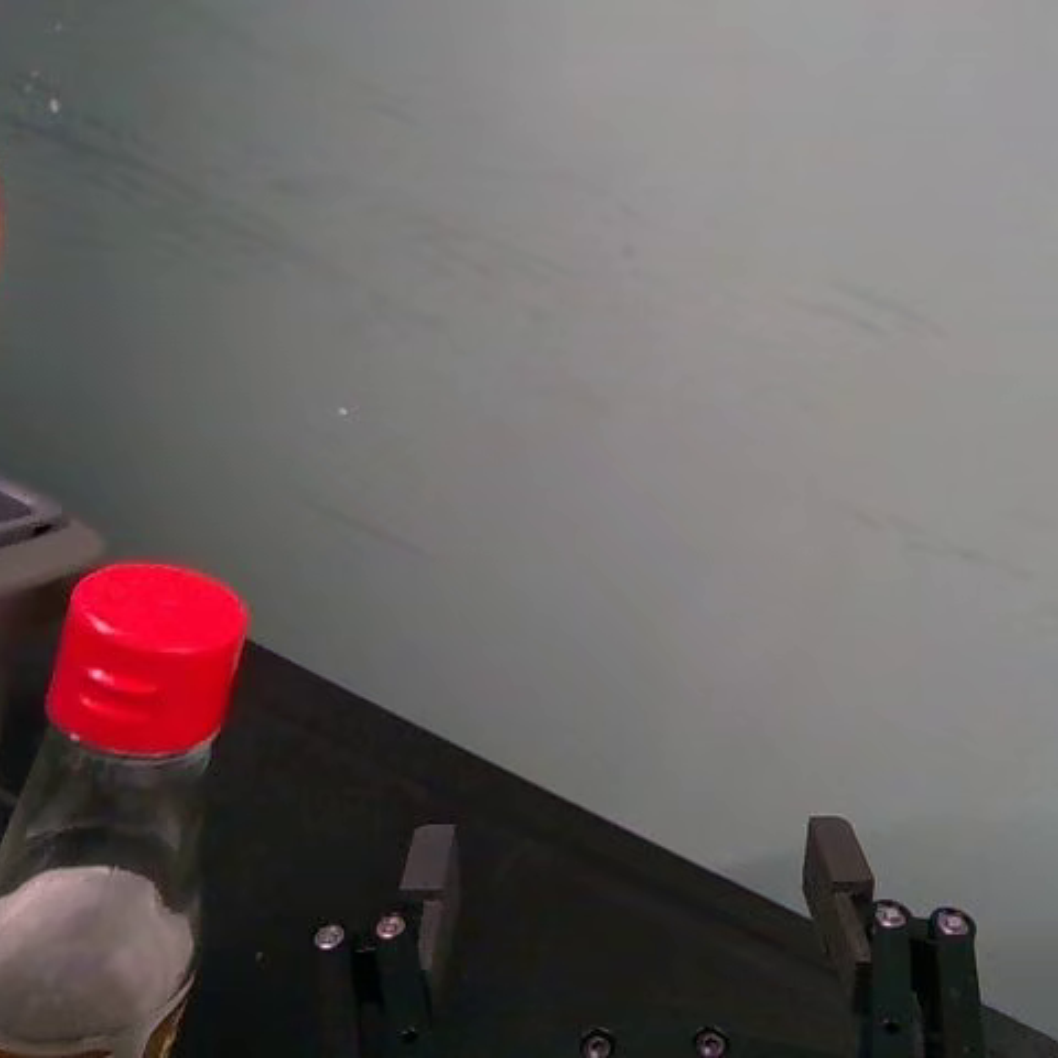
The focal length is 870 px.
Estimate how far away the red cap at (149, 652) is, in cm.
15.4
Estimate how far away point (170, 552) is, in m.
0.81
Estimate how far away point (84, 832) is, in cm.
15.7
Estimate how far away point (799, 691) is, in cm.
70.3
